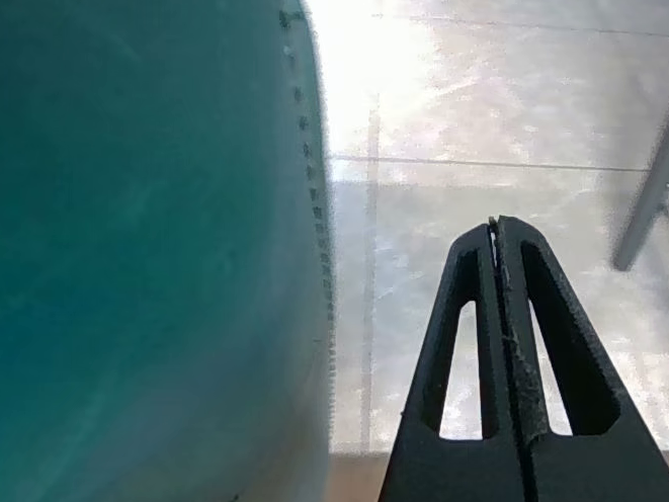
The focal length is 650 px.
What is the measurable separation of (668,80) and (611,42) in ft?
0.686

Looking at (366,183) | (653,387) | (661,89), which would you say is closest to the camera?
(653,387)

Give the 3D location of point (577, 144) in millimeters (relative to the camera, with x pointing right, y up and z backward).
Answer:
(517, 229, -1329)

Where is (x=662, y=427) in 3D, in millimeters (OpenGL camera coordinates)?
(454, -246, -840)

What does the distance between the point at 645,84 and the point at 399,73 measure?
0.602 meters

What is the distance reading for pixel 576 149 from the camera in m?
1.312

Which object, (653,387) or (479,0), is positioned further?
(479,0)

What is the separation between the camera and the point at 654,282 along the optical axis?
40.96 inches

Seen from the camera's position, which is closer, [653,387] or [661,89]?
[653,387]

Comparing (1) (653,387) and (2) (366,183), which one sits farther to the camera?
(2) (366,183)

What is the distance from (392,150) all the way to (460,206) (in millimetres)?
208

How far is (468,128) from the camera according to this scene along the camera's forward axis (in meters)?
1.366

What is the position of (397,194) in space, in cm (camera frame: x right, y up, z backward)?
(12.0, 10.4, -121.3)

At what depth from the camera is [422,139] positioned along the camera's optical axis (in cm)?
134.2

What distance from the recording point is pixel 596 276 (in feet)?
3.446

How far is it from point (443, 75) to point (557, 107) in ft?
0.913

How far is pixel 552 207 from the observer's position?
1.180 m

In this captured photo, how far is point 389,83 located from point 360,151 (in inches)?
10.48

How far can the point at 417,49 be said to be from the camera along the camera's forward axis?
161.1cm

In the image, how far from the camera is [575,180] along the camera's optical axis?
1.240 meters

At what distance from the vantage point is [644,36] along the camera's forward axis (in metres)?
1.672

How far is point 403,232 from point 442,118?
0.374 meters

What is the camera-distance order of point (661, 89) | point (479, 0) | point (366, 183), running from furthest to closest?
point (479, 0)
point (661, 89)
point (366, 183)
